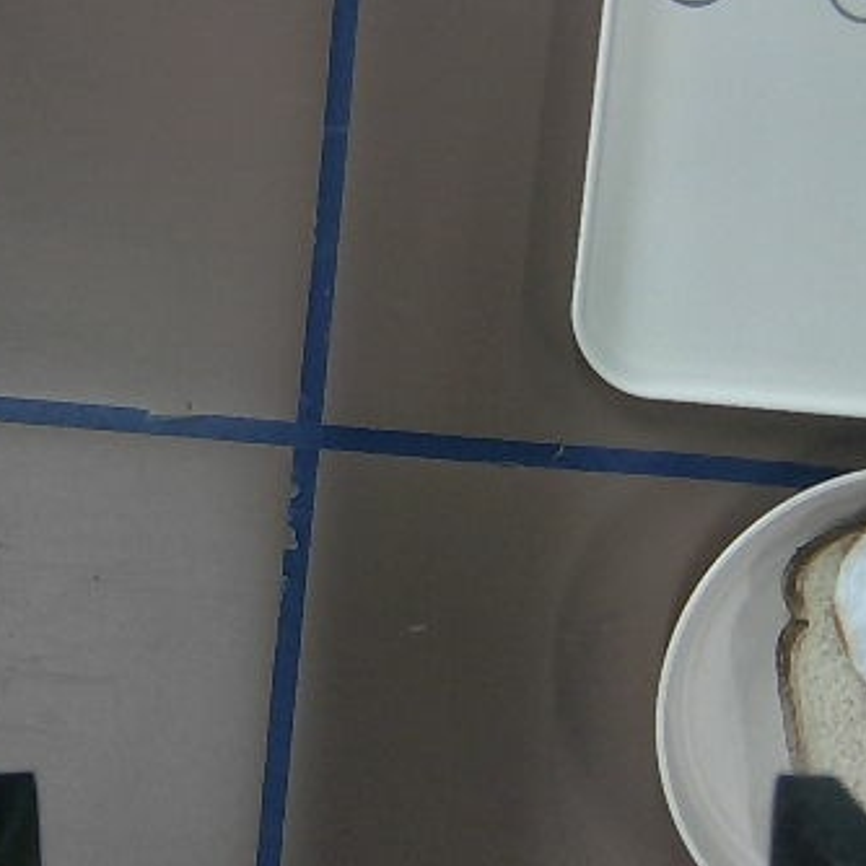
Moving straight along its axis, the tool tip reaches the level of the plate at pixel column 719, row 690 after 310 millimetres.
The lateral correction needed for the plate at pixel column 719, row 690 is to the right.
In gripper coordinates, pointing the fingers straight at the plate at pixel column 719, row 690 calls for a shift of 151 millimetres to the right and 105 millimetres down.
